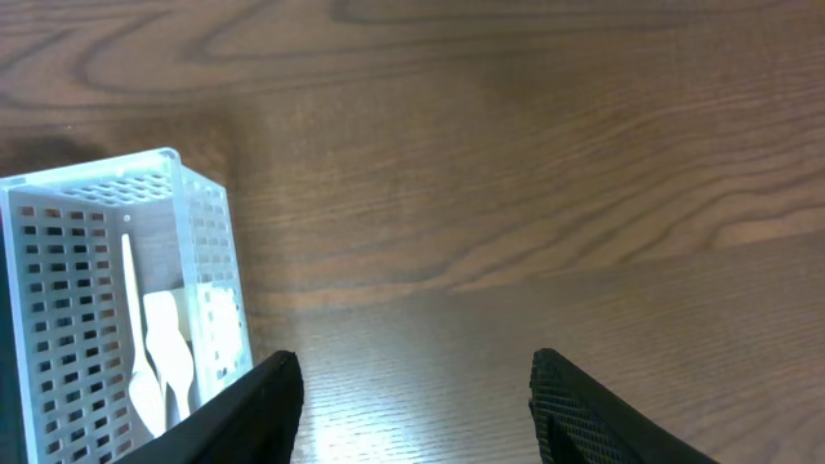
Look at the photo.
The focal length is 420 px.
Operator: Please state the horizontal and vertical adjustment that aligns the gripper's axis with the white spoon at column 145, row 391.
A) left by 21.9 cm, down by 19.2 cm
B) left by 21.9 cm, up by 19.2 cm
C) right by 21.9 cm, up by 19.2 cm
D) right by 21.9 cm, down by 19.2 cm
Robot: A
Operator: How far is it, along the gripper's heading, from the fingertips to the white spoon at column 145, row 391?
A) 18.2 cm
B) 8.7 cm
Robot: A
